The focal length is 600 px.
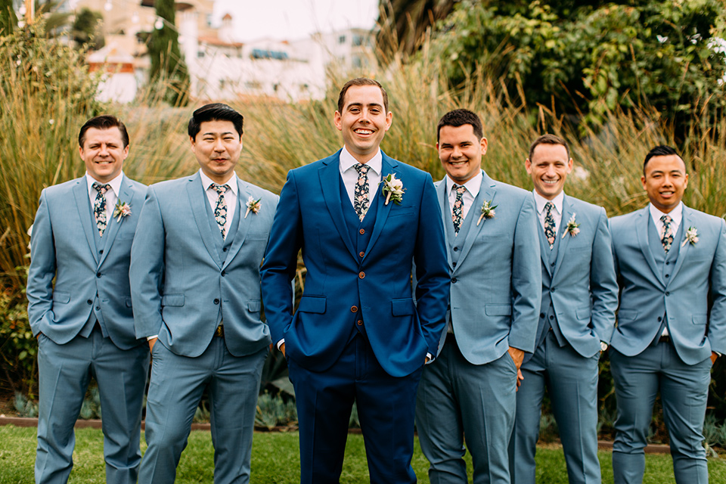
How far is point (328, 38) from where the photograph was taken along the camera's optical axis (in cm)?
750

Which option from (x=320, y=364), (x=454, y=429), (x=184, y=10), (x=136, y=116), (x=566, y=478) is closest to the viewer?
(x=320, y=364)

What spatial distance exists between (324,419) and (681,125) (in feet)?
25.0

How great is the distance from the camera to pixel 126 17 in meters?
64.4

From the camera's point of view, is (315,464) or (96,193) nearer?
(315,464)

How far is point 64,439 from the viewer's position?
11.4 feet

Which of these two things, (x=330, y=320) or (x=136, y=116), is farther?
(x=136, y=116)

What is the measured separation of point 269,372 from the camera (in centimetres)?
568

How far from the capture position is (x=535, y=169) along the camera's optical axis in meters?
3.89

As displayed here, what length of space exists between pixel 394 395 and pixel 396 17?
37.6 ft

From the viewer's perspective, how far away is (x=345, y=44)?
6.99 m

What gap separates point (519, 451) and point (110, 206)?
2897mm

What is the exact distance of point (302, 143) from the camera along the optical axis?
19.7 ft

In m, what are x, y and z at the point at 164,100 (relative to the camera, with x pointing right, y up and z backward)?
(-2.93, 2.09, -8.90)

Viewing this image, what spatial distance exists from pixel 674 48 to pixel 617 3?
144 cm

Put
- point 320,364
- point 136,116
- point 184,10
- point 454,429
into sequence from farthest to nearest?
point 184,10
point 136,116
point 454,429
point 320,364

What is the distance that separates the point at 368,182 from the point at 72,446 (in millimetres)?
2345

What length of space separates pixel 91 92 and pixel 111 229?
381cm

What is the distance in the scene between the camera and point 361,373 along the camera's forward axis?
2.72 metres

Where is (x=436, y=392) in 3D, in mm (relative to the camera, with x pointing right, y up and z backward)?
(406, -832, -3324)

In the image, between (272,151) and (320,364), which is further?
(272,151)

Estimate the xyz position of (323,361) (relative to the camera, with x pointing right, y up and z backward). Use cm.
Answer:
(-18, -54, -270)

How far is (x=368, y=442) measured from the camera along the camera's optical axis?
2785mm
